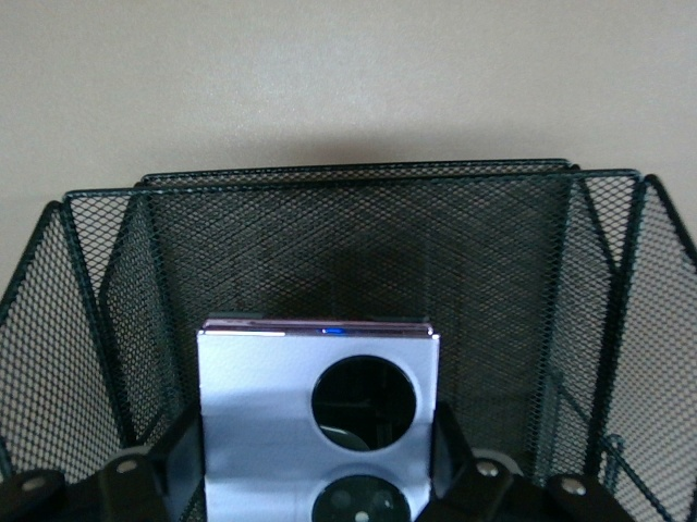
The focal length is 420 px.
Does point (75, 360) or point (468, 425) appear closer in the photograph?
point (75, 360)

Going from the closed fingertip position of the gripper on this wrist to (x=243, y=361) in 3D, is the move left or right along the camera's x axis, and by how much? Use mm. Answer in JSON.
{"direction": "left", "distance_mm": 23}

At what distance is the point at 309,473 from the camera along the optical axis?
0.448ft

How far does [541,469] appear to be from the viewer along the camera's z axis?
0.932 ft

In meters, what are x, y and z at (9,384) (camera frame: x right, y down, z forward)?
(-0.117, 0.042, 0.143)

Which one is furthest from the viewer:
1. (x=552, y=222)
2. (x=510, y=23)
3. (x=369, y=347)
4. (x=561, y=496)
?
(x=552, y=222)

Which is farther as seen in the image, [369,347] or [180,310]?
[180,310]

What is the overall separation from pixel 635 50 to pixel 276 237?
218 mm

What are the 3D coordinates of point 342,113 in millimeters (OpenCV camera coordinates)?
(-5, -81, 227)

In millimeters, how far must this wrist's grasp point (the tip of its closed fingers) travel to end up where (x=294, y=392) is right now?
39

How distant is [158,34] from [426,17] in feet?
0.452

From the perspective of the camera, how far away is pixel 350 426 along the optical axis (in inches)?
5.27

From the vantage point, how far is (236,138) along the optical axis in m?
0.230

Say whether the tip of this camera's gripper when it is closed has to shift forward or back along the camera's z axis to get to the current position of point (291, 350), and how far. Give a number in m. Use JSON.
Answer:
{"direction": "back", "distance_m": 0.035}

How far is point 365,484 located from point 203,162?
0.183 m

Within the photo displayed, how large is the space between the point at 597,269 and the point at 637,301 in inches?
1.36

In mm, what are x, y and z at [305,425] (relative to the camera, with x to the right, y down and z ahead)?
(-15, 52, 133)

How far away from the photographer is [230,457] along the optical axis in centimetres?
13.7

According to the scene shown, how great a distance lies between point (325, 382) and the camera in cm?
13.1

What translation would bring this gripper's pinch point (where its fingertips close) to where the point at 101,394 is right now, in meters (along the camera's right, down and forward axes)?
(-0.105, 0.001, 0.030)

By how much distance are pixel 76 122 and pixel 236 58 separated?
0.094 metres

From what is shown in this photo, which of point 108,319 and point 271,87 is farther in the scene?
point 271,87

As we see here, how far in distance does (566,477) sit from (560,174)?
155 mm

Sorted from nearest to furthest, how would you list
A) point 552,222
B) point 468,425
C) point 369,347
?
1. point 369,347
2. point 552,222
3. point 468,425

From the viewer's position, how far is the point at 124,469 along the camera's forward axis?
0.351ft

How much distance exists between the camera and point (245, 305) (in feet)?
0.842

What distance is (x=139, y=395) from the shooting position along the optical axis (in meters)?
0.223
